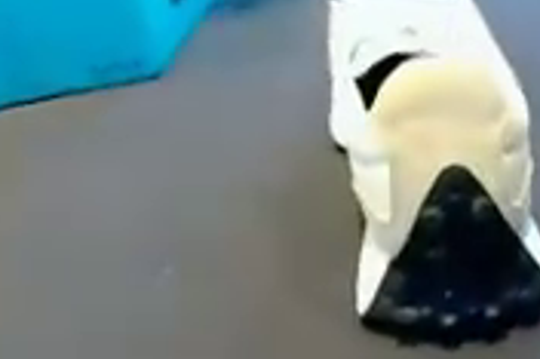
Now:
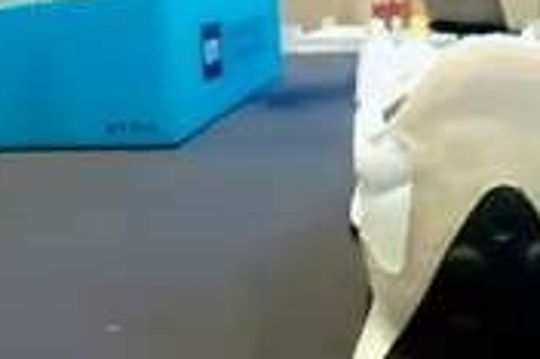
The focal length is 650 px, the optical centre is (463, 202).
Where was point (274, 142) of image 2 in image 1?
[246, 51]
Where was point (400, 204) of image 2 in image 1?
[382, 176]
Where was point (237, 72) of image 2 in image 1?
out of view
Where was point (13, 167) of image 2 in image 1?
[15, 126]
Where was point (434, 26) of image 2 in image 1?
out of view
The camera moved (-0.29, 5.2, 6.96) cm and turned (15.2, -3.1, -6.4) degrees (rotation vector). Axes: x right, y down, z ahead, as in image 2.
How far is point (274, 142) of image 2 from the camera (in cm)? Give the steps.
Same point in image 1: (246, 51)
Lens distortion: too large to triangulate
Depth ≈ 54.1 cm
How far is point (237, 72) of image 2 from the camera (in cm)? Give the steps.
Same point in image 1: out of view, so can't triangulate
Depth ≈ 67.6 cm
